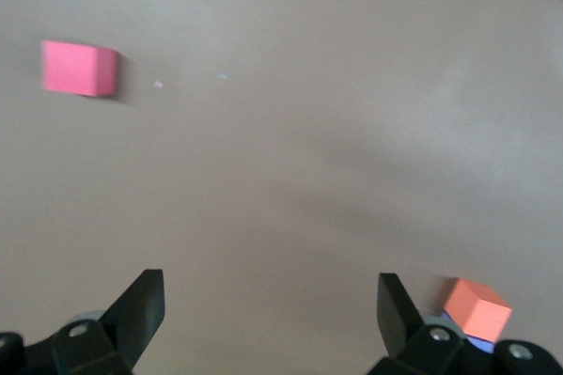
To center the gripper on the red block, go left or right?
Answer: left
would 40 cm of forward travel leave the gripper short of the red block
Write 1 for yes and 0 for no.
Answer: 0
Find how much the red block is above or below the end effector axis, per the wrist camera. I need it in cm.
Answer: 14.3 up
